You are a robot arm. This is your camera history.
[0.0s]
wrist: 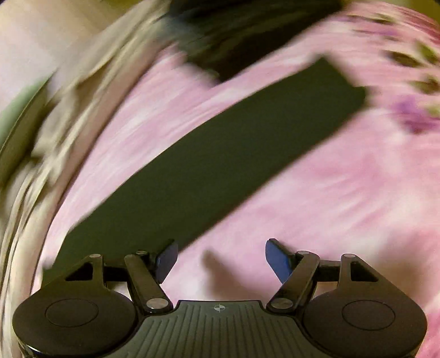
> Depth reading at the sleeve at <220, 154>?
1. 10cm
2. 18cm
2.
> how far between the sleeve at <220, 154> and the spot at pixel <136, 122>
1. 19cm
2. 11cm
1.
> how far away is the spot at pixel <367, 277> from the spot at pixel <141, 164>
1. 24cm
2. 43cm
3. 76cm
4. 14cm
1.
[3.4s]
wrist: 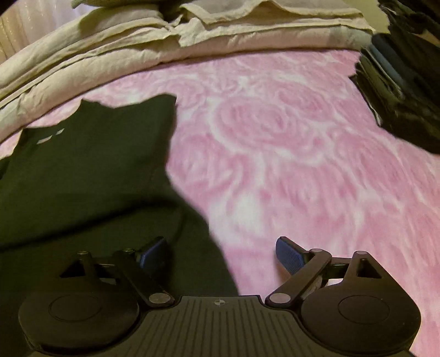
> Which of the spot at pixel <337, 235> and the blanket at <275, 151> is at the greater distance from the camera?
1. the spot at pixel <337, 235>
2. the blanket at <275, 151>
2.
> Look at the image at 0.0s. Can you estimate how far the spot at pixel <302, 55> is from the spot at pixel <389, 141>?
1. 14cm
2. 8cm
1.
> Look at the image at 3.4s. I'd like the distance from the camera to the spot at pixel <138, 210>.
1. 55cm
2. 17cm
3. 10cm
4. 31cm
2.
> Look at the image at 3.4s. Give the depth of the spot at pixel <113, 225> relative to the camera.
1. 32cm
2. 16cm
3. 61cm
2.
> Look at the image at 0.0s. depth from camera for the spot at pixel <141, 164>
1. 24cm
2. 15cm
1.
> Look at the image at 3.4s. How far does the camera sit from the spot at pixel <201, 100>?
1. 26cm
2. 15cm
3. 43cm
1.
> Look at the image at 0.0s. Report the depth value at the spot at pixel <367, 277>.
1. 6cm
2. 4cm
1.
